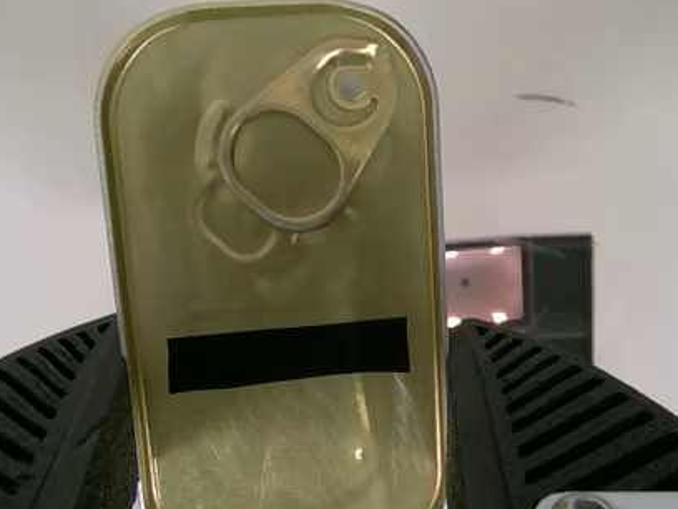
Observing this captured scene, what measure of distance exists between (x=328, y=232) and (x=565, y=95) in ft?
0.629

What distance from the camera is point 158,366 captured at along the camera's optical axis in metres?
0.112

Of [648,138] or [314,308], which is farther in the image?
[648,138]

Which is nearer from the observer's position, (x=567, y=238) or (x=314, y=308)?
(x=314, y=308)

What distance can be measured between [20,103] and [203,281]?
181mm

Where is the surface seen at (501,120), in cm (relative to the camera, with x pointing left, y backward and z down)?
(-6.6, -26.6, -5.4)

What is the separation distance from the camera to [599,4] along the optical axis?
26.4 cm

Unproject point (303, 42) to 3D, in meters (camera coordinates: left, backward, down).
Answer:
(0.006, -0.109, -0.035)

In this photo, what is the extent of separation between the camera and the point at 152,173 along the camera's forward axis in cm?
10.9

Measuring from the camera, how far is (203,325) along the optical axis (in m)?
0.112

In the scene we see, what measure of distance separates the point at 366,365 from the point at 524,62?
192 mm

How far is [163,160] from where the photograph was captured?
10.9 cm

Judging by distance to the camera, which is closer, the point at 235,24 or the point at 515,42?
the point at 235,24

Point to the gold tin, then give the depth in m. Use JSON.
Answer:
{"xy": [278, 278], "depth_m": 0.112}

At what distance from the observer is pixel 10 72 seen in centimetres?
24.8

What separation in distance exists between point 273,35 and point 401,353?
58 millimetres

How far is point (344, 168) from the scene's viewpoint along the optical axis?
111 mm

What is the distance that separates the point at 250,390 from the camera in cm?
11.3
